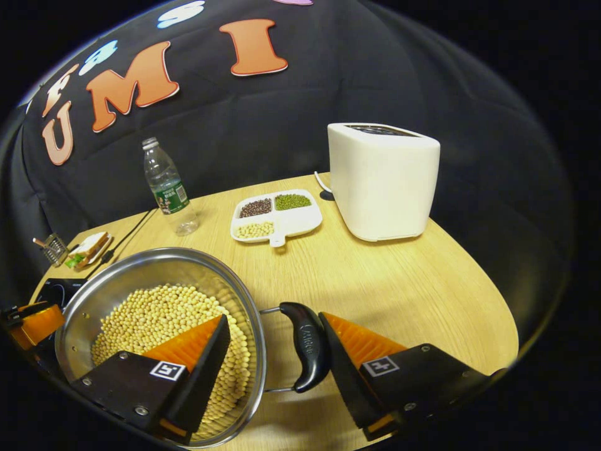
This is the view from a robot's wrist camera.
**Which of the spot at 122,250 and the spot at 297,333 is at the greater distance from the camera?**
The spot at 122,250

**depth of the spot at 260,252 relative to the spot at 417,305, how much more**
~11.5 cm

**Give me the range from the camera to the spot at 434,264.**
~21.0 cm

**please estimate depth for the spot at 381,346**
~8.5 cm

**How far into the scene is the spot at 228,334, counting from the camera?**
~12.2 cm

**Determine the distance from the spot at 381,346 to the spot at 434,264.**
~17.7 cm

